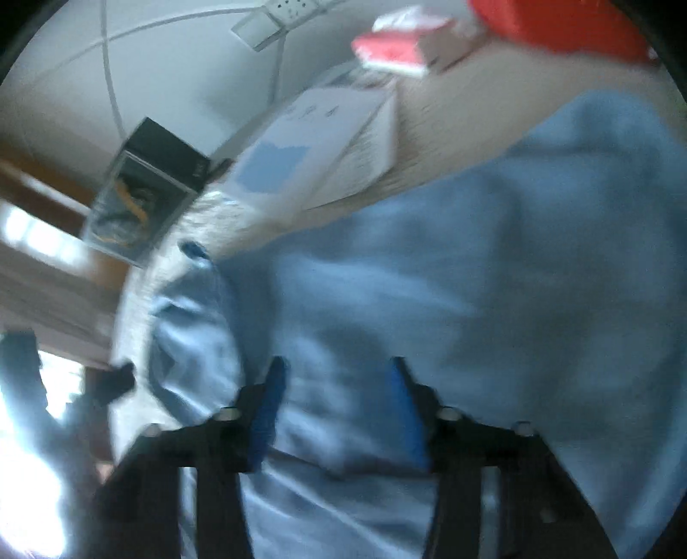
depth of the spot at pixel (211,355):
22.4 cm
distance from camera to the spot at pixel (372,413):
12.8 cm
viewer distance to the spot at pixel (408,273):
13.6 cm
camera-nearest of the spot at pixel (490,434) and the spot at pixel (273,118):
The spot at pixel (490,434)
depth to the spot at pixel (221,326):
22.3 cm
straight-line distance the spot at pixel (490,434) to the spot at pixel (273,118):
44.6 cm
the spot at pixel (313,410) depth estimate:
14.8 cm
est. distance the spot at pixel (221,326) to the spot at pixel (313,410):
12.5 cm
